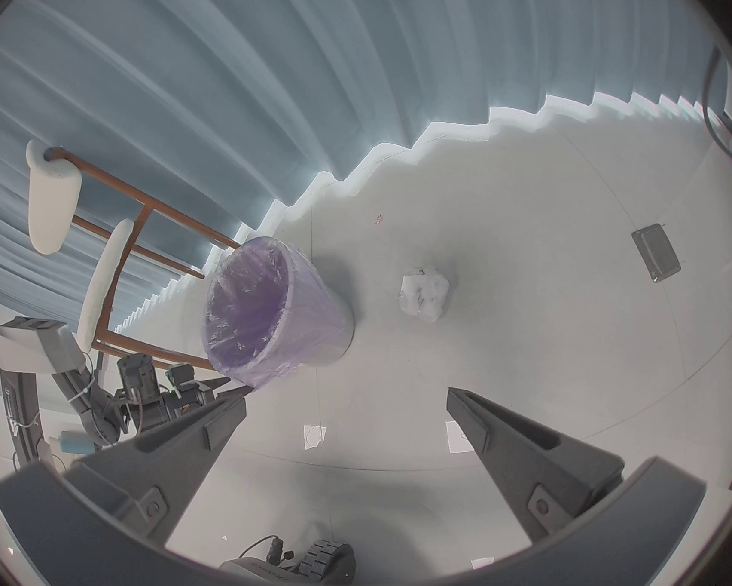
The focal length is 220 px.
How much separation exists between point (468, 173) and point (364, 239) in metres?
0.319

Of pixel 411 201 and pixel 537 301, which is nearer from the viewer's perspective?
pixel 537 301

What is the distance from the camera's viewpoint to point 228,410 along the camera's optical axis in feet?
0.219

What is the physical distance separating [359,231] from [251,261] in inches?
12.13

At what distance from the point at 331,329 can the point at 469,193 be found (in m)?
0.443

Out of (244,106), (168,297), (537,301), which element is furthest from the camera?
(168,297)

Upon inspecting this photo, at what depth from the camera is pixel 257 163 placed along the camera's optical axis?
1.705 ft

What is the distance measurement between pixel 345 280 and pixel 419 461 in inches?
16.50

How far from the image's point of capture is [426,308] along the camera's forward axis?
0.406 meters

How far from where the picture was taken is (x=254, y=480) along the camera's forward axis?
0.452 meters

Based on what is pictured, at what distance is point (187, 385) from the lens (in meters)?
0.282

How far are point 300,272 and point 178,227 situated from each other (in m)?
0.815

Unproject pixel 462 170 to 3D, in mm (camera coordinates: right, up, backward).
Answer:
(254, 313, -511)

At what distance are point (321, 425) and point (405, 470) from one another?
0.201 m

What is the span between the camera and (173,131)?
1.260 feet

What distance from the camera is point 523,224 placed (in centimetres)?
41.0

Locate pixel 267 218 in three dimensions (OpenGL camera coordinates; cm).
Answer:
(-37.9, 29.1, -78.6)

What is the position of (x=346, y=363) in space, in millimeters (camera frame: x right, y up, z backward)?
(-40, -153, -472)

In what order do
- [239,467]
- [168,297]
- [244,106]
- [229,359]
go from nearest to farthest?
[229,359] < [244,106] < [239,467] < [168,297]

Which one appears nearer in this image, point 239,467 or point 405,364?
point 405,364

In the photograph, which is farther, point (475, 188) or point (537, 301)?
point (475, 188)

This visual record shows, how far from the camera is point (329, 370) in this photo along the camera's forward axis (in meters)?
0.482

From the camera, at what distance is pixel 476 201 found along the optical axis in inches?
18.54
